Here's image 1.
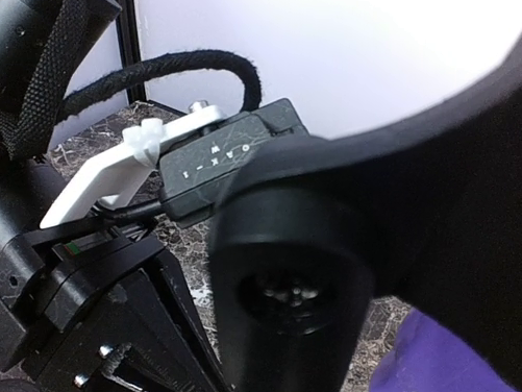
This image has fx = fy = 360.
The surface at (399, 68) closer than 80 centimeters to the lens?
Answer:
Yes.
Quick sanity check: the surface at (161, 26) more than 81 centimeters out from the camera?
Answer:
No.
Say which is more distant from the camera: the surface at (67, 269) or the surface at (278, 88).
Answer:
The surface at (278, 88).
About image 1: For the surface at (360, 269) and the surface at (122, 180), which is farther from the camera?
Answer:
The surface at (122, 180).
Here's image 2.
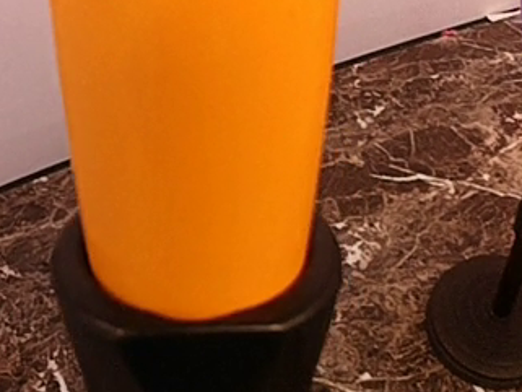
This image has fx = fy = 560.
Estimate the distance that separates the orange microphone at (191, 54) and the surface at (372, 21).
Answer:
66.4 centimeters.
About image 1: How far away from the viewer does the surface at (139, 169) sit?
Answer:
11.9 centimeters.
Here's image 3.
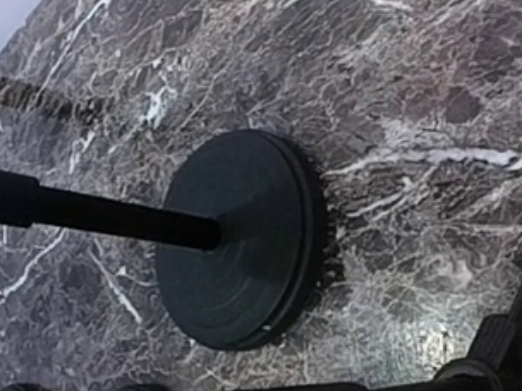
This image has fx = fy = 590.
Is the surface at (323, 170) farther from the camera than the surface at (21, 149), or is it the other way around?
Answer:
The surface at (21, 149).
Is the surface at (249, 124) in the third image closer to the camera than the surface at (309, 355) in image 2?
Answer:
No.
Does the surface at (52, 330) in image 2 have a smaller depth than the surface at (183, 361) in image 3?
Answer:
No.
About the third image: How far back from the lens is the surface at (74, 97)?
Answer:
48.4 centimeters.
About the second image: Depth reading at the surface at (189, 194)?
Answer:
5.8 centimeters.
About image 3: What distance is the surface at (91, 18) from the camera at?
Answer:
48.9 centimeters.
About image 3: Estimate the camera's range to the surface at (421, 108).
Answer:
24.4 centimeters.
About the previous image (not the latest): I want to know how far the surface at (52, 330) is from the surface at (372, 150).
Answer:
34.5 centimeters.
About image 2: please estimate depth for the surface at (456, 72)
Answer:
62.7 centimeters.
